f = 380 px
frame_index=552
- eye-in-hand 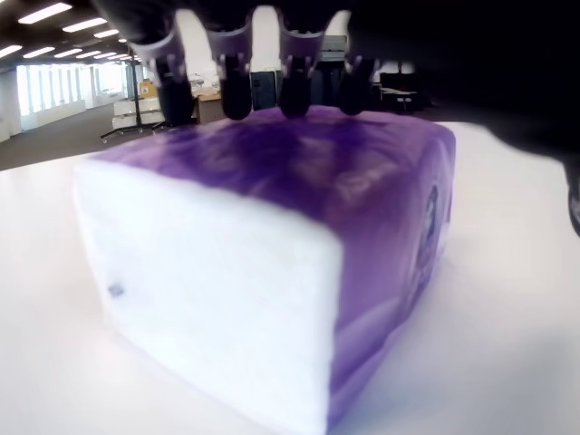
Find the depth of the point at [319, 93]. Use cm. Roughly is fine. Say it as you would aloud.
Six hundred twelve centimetres
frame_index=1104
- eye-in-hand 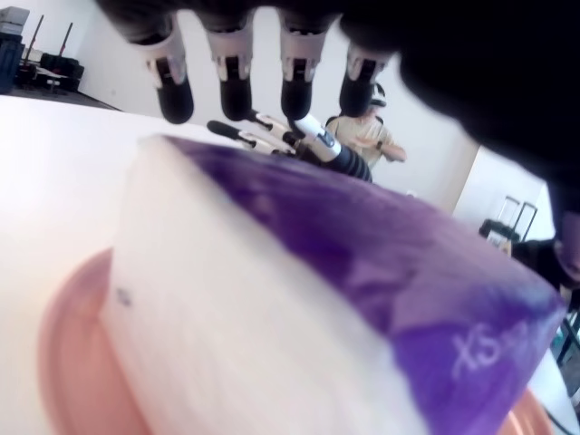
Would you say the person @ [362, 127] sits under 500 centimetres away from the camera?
Yes
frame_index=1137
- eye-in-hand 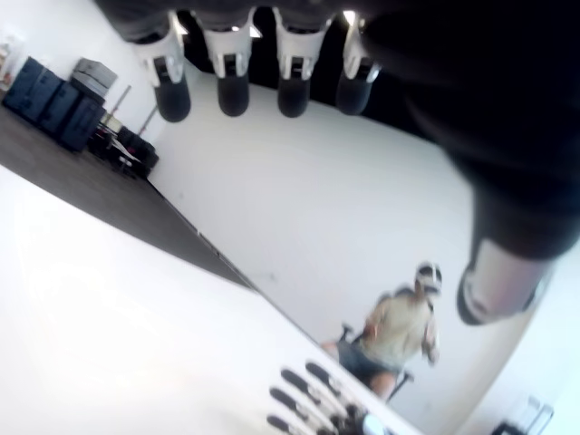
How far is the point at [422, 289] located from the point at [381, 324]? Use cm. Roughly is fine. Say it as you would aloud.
Forty-three centimetres
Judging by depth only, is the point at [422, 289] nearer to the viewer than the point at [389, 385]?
No
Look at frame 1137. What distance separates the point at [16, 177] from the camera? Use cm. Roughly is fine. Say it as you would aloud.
Forty-seven centimetres
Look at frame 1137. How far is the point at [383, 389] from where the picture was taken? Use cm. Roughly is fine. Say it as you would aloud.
Two hundred thirty-three centimetres
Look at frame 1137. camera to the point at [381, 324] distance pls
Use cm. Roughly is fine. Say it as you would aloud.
Two hundred seventy-one centimetres
